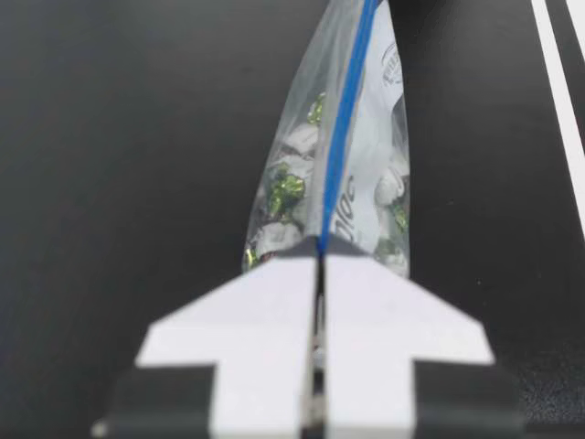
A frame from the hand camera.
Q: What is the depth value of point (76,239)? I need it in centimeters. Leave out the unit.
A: 30.1
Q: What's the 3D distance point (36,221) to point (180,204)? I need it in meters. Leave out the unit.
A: 0.076
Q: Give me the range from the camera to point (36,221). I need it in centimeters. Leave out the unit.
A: 30.8
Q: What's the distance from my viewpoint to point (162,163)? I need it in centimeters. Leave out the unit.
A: 33.6
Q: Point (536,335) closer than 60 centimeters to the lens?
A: yes
